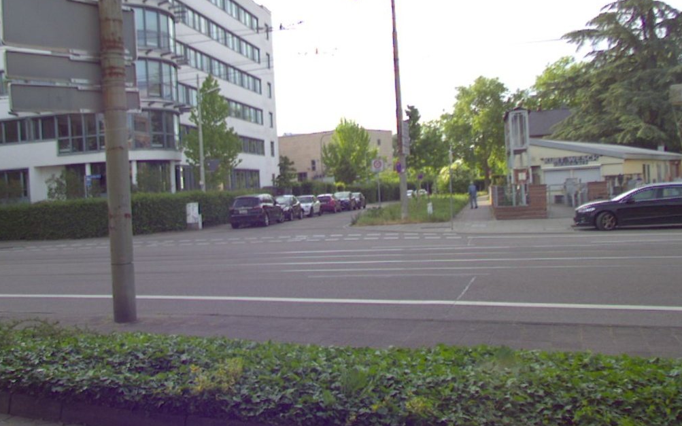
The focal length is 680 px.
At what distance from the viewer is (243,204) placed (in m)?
33.3

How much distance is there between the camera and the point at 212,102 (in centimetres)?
4123

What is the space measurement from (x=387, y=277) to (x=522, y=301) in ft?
11.3

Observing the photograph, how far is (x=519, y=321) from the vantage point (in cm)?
859

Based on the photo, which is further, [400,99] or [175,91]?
[175,91]

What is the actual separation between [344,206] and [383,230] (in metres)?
27.4

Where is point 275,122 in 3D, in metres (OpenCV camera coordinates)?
(-7.37, -9.72, 74.41)

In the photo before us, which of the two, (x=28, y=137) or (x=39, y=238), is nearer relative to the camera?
(x=39, y=238)

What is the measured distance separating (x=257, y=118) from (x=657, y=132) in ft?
123

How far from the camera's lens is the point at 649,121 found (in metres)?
81.1

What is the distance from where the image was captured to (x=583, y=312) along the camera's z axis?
31.2ft

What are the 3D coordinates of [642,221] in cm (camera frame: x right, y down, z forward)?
(1003, 24, 2424)

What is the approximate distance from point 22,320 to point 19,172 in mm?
34661

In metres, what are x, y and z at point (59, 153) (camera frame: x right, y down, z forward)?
(-17.50, -3.60, 40.37)

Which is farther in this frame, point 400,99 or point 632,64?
point 632,64

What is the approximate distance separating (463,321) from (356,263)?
23.8ft

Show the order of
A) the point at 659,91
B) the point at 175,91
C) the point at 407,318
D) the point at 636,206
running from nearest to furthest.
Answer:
1. the point at 407,318
2. the point at 636,206
3. the point at 175,91
4. the point at 659,91

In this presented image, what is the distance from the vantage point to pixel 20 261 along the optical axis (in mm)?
21827

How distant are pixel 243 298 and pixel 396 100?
20805mm

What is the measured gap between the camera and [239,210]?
33.4m

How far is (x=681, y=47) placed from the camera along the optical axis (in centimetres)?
7652

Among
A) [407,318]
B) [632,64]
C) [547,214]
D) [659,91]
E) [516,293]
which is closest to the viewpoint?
[407,318]

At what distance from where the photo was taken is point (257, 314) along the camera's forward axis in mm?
10210
